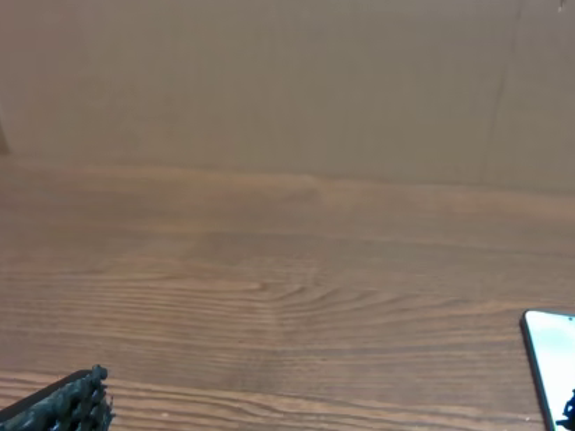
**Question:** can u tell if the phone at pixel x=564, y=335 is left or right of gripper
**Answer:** right

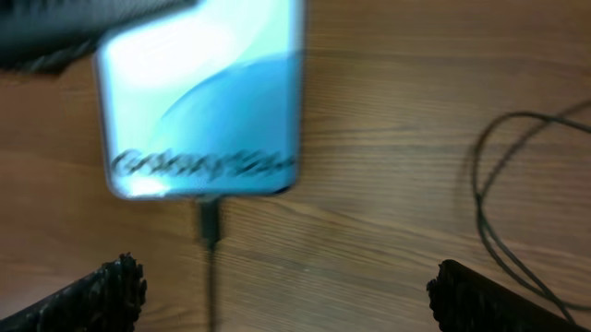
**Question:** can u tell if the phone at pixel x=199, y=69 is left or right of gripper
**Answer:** left

